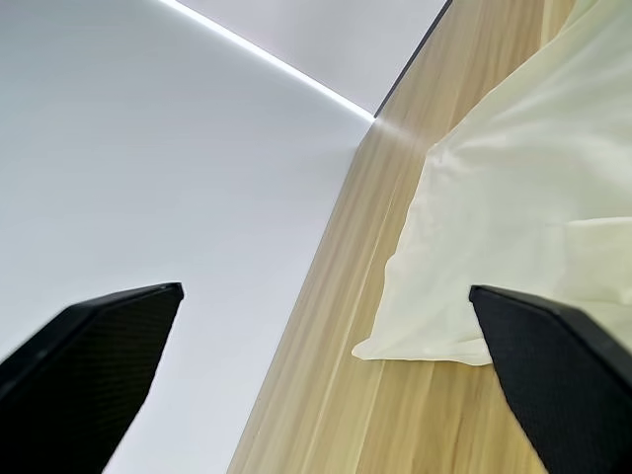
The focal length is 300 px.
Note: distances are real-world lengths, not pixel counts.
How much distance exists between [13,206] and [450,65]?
88.1cm

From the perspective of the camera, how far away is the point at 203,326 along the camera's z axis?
68.4 centimetres

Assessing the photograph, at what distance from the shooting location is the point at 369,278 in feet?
1.335

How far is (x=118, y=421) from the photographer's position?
0.066 m

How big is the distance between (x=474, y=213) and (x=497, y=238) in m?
0.042

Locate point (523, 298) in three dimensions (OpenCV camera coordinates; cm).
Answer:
(4.9, 1.0, 7.3)

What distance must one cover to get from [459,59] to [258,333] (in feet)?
2.156

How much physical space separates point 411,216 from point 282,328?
1.590 ft

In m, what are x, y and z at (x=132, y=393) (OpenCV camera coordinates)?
(-0.045, 0.032, 0.071)

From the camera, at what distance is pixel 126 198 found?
0.688m

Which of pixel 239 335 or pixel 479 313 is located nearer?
pixel 479 313

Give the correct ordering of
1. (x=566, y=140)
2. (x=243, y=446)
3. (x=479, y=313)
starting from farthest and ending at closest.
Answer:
(x=243, y=446)
(x=566, y=140)
(x=479, y=313)

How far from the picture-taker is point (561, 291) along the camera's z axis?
15.7 centimetres

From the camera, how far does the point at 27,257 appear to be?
0.601 m

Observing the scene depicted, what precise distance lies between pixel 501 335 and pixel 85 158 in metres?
0.872

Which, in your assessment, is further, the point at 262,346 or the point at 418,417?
the point at 262,346

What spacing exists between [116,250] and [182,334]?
23.4cm

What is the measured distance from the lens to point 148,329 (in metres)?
0.078

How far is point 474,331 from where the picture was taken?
0.641 feet

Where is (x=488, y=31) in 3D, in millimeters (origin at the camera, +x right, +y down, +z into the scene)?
(222, -302, 394)

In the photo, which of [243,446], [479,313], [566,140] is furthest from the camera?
[243,446]

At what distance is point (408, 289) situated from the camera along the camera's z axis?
0.298 meters

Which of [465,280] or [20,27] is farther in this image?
[20,27]
